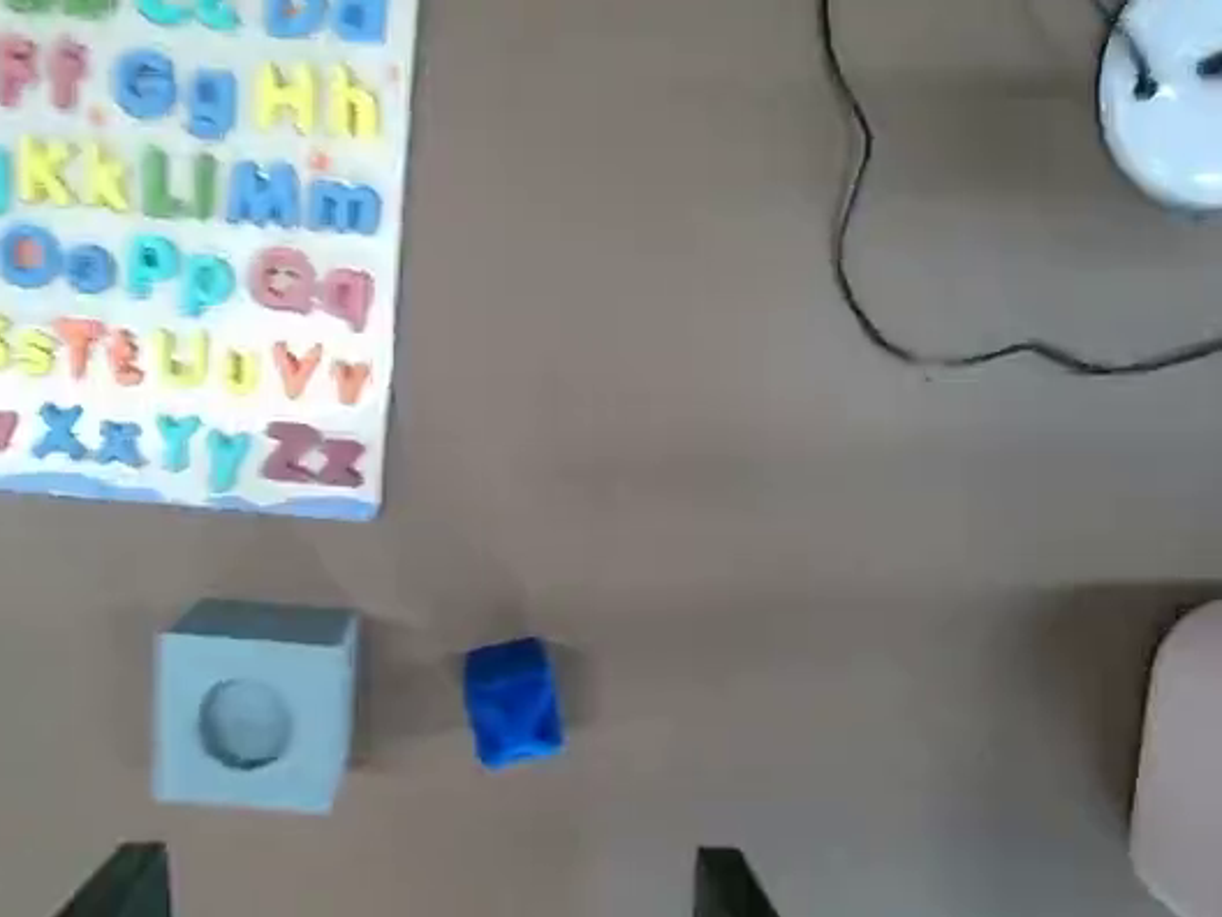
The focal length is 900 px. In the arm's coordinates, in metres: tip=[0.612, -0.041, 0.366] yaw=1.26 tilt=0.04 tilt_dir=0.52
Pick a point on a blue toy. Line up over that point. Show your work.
Blue toy: pixel (514, 705)
Going straight down, the gripper lands at: (461, 557)
Error right in the image ≈ 0.027 m
Error up in the image ≈ -0.068 m
Image right, in the arm's axes = (cos(yaw), sin(yaw)) = (cos(1.26), sin(1.26)) = (0.306, 0.952)
Image up, in the arm's axes = (-sin(yaw), cos(yaw)) = (-0.952, 0.306)
Move = error right * image right + error up * image up = 0.027 * (0.306, 0.952) + (-0.068) * (-0.952, 0.306) = (0.073, 0.005) m
Target = tip + move = (0.612, -0.041) + (0.073, 0.005) = (0.685, -0.036) m
Length of the move = sqrt(0.073^2 + 0.005^2) = 0.073 m
Already lined up (within 0.02 m)? 0.073 >= 0.02, so no
